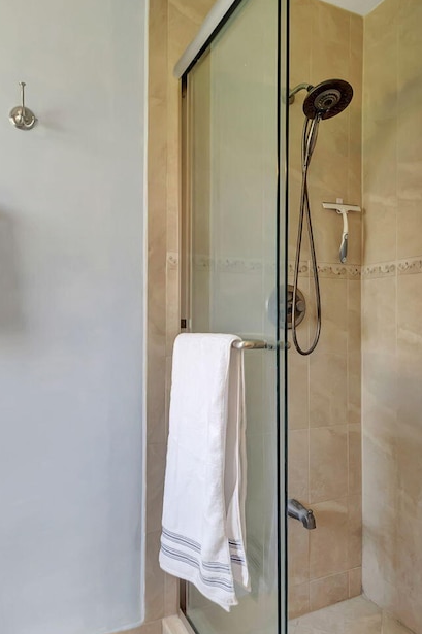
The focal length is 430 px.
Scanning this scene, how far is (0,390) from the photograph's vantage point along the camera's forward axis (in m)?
1.25

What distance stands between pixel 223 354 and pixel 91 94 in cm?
91

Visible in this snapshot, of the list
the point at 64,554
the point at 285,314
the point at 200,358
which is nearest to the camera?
the point at 285,314

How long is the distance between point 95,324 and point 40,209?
0.37m

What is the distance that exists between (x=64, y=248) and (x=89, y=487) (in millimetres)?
724

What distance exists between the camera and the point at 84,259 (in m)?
1.33

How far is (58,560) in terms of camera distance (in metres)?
1.31

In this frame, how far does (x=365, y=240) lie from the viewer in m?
1.70

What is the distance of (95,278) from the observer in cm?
135

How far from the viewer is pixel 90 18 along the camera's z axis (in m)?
1.32

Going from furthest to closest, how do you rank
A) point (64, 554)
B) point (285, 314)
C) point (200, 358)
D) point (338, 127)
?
point (338, 127) → point (64, 554) → point (200, 358) → point (285, 314)

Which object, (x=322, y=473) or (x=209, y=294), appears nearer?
(x=209, y=294)

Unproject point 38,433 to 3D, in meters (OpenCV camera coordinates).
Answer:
(-0.50, 0.34, 1.29)

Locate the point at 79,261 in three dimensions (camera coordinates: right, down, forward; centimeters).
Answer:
(-39, -17, 133)

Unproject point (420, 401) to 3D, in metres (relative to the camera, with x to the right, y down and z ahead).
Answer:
(0.72, 0.29, 1.47)

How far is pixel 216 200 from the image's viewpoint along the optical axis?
1.27 metres

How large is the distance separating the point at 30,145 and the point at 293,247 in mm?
896

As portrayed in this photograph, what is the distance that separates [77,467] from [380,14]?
1.96 meters

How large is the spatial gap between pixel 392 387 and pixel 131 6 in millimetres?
1564

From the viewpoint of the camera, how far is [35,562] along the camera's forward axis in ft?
4.23

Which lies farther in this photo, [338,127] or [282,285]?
[338,127]

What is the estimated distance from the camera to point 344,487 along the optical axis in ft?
5.56

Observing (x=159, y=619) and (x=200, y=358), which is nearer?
(x=200, y=358)
